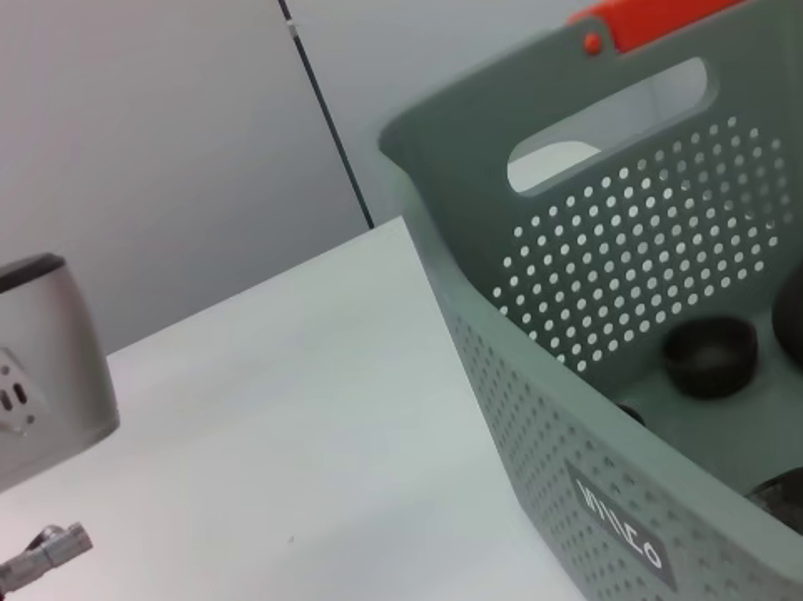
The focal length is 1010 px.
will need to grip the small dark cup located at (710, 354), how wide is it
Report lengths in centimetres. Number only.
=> 4.5
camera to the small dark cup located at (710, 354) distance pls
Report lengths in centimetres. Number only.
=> 50.5
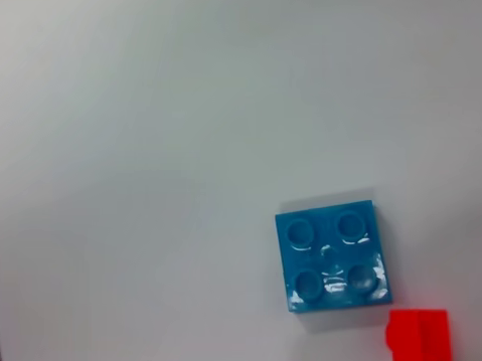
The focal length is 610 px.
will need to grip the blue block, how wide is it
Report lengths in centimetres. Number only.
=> 3.0
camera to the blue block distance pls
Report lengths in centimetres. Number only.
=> 18.9
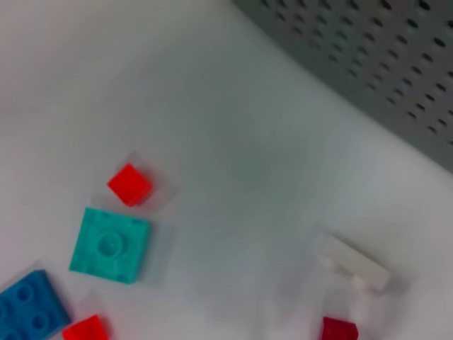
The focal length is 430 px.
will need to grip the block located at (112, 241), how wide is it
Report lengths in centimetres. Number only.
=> 3.3
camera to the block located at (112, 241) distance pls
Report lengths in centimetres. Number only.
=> 21.3
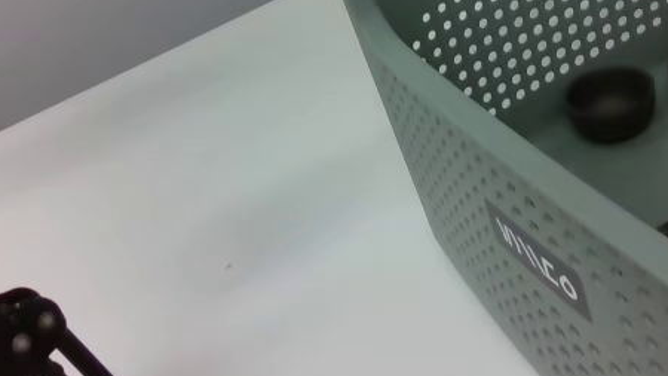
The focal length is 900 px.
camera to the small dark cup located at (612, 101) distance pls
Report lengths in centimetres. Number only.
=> 48.9
